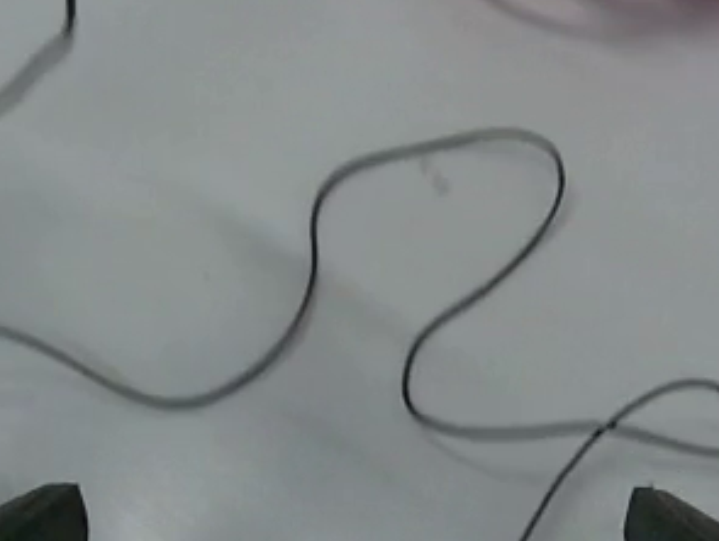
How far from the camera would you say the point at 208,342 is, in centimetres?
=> 41.2 centimetres or so.
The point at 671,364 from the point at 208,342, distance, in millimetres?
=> Around 196 millimetres, point to point.
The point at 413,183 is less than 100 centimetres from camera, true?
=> Yes
